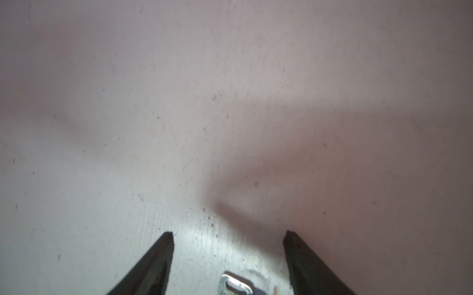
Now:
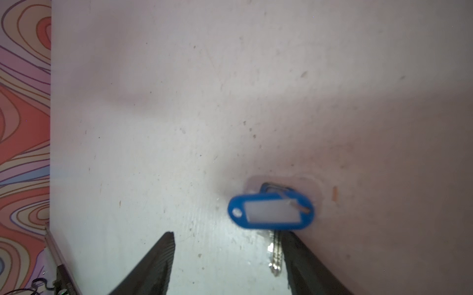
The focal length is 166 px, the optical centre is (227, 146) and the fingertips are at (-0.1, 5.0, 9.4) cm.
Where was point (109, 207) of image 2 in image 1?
[44, 259]
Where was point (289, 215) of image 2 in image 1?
out of view
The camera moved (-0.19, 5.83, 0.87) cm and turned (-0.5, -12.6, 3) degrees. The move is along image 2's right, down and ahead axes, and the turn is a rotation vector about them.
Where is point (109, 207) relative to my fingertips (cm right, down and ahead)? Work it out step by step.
Match in image 1: (44, 259)
Lens distortion: small
Corrected for the turn = (44, 259) rotated by (0.5, 12.6, -3) degrees = (115, 244)
Shift in y = 244 − 207 = 37 px
Pixels from centre = 244 − 146 = 98 px
Depth = (focal length × move down − pixels from centre × move ahead) ÷ shift = (166 × 5.83 − 98 × 0.87) ÷ 37 = (967.78 − 85.26) ÷ 37 = 882.52 ÷ 37 = 23.9 cm
Right of the camera ≈ -16.9 cm
Down from the camera ≈ 8.2 cm
From the fingertips = (right, down, depth) − fingertips = (-16.9, 8.2, 23.9) − (-0.1, 5.0, 9.4) = (-16.8, 3.2, 14.5) cm
Is that point where the fingertips would close? no
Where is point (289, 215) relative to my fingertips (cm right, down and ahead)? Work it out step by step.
Match in image 1: out of view, so can't triangulate
Estimated depth ≈ 9.1 cm
Right of the camera ≈ 3.4 cm
Down from the camera ≈ 3.6 cm
From the fingertips = (right, down, depth) − fingertips = (3.4, 3.6, 9.1) − (-0.1, 5.0, 9.4) = (3.5, -1.4, -0.3) cm
Is that point where the fingertips would close? maybe
